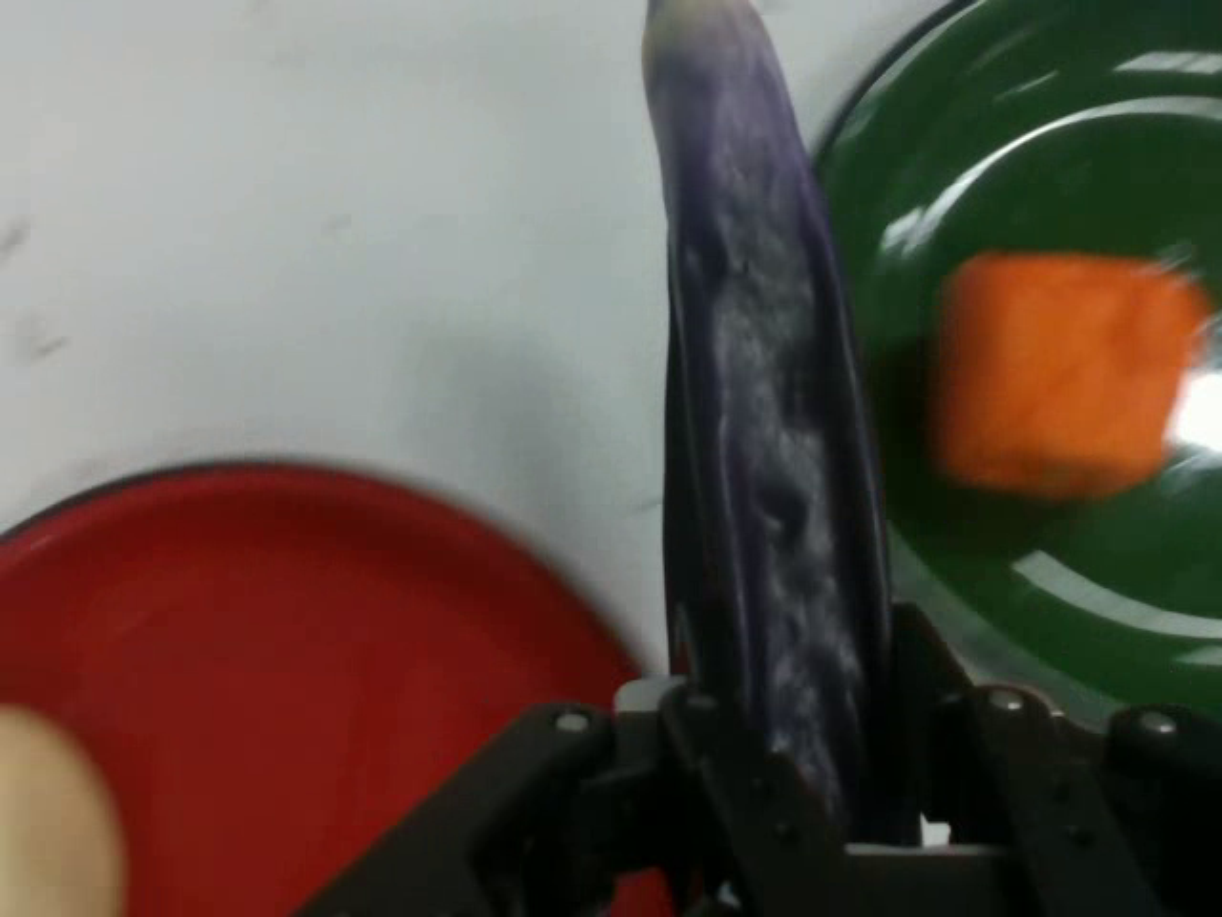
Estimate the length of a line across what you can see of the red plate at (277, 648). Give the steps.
True span ≈ 12.3 cm
Edge pixels: (94, 755), (478, 523)
Apparent span = √((478 - 94)² + (755 - 523)²) = 449 px
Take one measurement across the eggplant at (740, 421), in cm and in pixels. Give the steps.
True span ≈ 2.9 cm
Edge pixels: (669, 425), (866, 415)
Apparent span = √((866 - 669)² + (425 - 415)²) = 197 px
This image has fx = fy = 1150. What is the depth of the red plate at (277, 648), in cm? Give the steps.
Distance from the camera = focal length × true span / apparent span = 1150 × 12.3 / 449 = 31.5 cm
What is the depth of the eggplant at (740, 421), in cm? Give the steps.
Distance from the camera = focal length × true span / apparent span = 1150 × 2.9 / 197 = 16.9 cm
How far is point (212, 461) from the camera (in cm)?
33.7
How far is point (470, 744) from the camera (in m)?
0.307
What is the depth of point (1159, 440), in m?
0.266
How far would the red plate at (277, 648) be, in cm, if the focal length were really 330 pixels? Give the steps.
Distance from the camera = focal length × true span / apparent span = 330 × 12.3 / 449 = 9.0 cm
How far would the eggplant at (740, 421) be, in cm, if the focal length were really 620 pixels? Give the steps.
Distance from the camera = focal length × true span / apparent span = 620 × 2.9 / 197 = 9.1 cm
